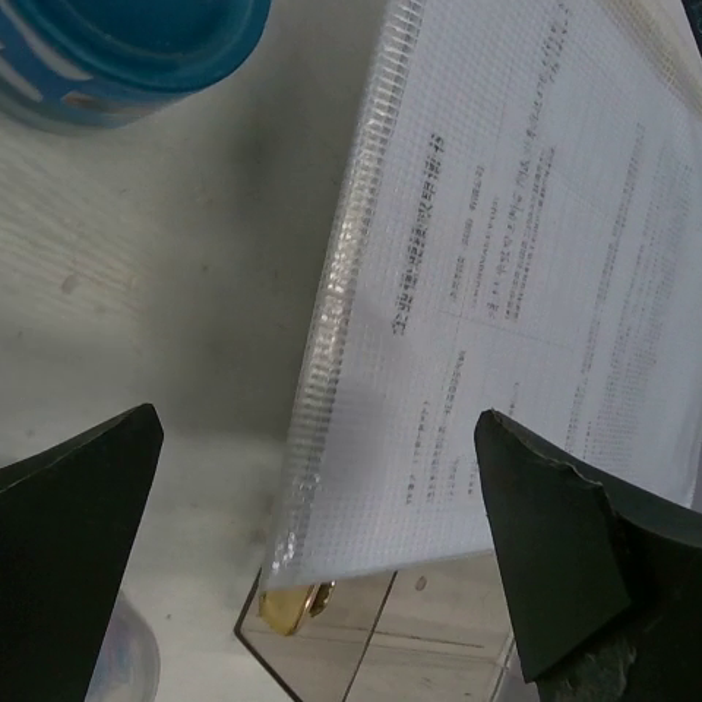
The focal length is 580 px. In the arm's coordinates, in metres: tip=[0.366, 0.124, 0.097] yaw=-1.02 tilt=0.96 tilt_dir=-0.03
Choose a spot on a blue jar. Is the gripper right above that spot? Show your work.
Blue jar: at (92, 44)
Spot straight below the gripper: (299, 417)
Offset right in the picture ≈ -0.050 m
Offset up in the picture ≈ 0.083 m
Picture right, in the arm's axes = (cos(yaw), sin(yaw)) = (cos(-1.02), sin(-1.02)) = (0.523, -0.852)
Picture up, in the arm's axes = (-sin(yaw), cos(yaw)) = (0.852, 0.523)
Move = offset right × picture right + offset up × picture up = -0.050 × (0.523, -0.852) + 0.083 × (0.852, 0.523) = (0.045, 0.086) m
New position = tip + move = (0.366, 0.124) + (0.045, 0.086) = (0.411, 0.210) m
Length of the move = √(0.045² + 0.086²) = 0.097 m
Lined up (within 0.02 m)? 0.097 ≥ 0.02, so no
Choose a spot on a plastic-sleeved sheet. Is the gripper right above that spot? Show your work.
Plastic-sleeved sheet: at (544, 263)
Spot straight below the gripper: (299, 417)
Offset right in the picture ≈ 0.114 m
Offset up in the picture ≈ 0.044 m
Picture right, in the arm's axes = (cos(yaw), sin(yaw)) = (cos(-1.02), sin(-1.02)) = (0.523, -0.852)
Picture up, in the arm's axes = (-sin(yaw), cos(yaw)) = (0.852, 0.523)
Move = offset right × picture right + offset up × picture up = 0.114 × (0.523, -0.852) + 0.044 × (0.852, 0.523) = (0.097, -0.074) m
New position = tip + move = (0.366, 0.124) + (0.097, -0.074) = (0.463, 0.050) m
Length of the move = √(0.097² + (-0.074)²) = 0.122 m
Lined up (within 0.02 m)? 0.122 ≥ 0.02, so no
